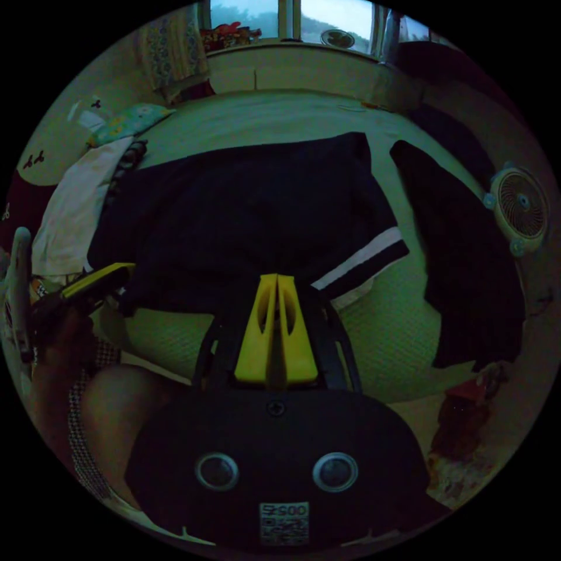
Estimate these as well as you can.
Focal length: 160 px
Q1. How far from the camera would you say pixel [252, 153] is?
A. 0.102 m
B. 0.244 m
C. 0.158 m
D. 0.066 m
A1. B

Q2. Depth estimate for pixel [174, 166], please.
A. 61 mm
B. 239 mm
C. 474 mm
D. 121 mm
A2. B

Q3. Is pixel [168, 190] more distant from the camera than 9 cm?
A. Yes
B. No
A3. A

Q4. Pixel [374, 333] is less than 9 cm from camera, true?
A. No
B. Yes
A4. A

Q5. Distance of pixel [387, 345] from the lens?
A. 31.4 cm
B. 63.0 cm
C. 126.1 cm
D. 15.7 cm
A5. D

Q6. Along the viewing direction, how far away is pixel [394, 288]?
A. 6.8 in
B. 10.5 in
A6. A

